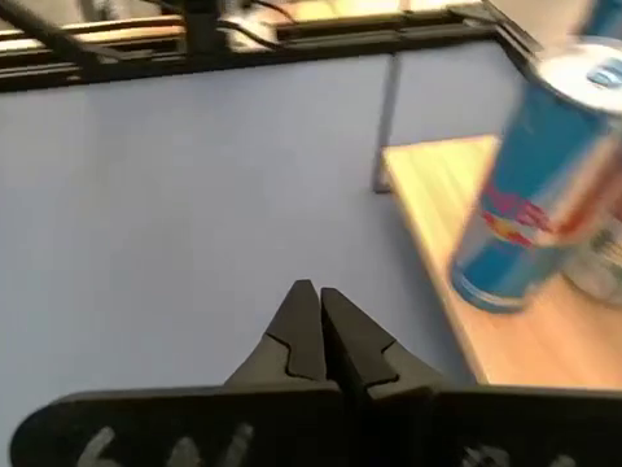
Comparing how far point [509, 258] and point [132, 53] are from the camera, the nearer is point [509, 258].
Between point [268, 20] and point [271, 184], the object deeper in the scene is point [268, 20].
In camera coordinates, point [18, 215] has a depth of 351mm.
